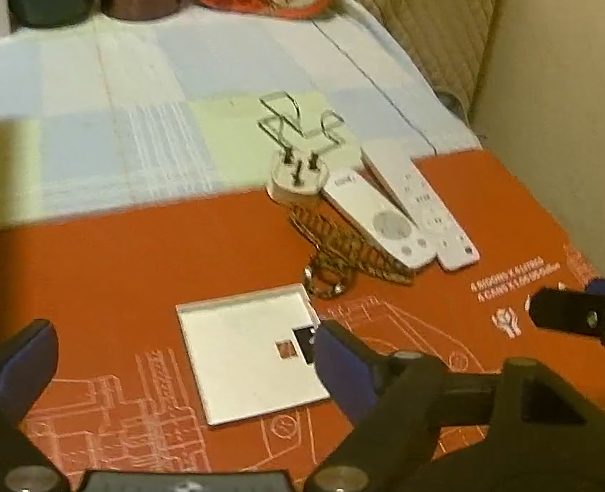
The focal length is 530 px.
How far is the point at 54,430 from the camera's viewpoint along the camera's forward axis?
0.26m

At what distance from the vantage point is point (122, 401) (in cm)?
28.7

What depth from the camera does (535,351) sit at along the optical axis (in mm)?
372

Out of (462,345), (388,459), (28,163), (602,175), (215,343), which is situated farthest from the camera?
(602,175)

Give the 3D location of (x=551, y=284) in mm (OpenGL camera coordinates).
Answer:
(219, -37, -424)

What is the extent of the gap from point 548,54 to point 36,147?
931 mm

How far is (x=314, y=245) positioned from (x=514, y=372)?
1.027 ft

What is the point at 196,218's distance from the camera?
1.319 ft

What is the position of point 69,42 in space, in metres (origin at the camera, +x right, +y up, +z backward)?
(-0.271, 0.244, -0.553)

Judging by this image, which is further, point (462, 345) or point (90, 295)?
point (462, 345)

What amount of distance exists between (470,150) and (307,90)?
0.619ft

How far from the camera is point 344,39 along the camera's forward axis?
2.183ft

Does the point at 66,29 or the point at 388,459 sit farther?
the point at 66,29

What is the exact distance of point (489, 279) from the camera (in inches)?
16.36

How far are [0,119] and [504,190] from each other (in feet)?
1.64

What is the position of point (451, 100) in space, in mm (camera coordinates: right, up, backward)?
(297, 271, -977)

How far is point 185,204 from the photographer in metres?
0.41

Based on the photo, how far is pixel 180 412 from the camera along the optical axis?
11.49 inches

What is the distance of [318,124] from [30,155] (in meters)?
0.28

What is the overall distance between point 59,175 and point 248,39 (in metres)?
0.33

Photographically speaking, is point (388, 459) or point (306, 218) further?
point (306, 218)

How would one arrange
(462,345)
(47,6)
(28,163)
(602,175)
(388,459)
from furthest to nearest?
(602,175) > (47,6) > (28,163) > (462,345) > (388,459)

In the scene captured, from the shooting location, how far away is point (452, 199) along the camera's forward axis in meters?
0.48
